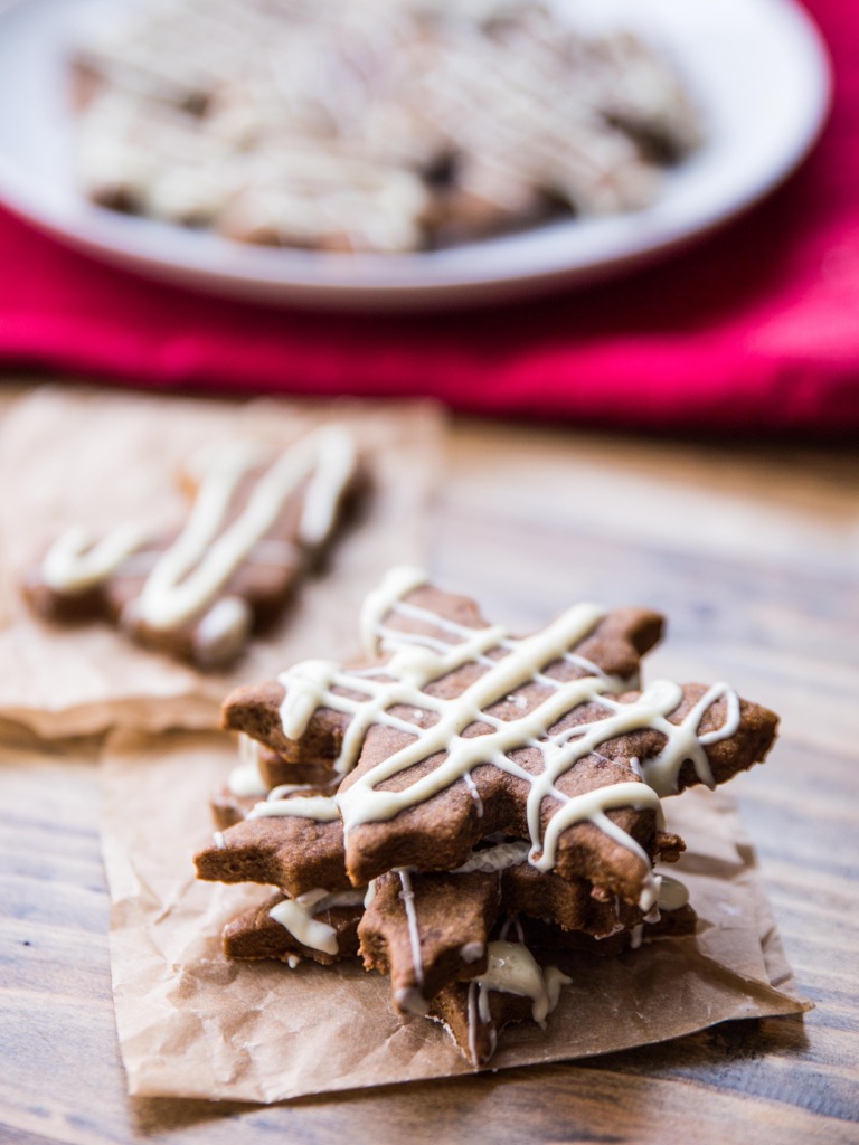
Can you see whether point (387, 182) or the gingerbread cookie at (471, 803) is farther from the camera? Point (387, 182) is further.
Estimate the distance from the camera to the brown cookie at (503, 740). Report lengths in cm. Estimated at 26.2 centimetres.
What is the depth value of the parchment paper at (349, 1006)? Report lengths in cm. The camera is 26.6 centimetres from the parchment paper at (349, 1006).
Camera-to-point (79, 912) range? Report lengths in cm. The camera is 28.4 centimetres from point (79, 912).
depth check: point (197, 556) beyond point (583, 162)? no
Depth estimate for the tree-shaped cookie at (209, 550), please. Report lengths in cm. About 34.0 centimetres from the camera.
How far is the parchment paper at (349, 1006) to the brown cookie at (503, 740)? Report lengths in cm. Close to 4.5 centimetres.
